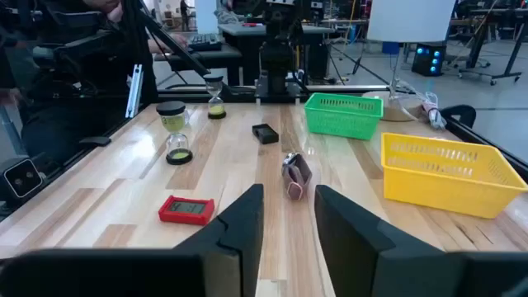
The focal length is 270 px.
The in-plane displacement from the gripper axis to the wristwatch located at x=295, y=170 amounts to 0.034m to the right and 0.108m down.
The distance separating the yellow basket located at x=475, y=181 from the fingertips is 0.307m.
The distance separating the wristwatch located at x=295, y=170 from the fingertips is 0.282m.
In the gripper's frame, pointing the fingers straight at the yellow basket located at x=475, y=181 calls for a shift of 0.233m to the right and 0.087m down.
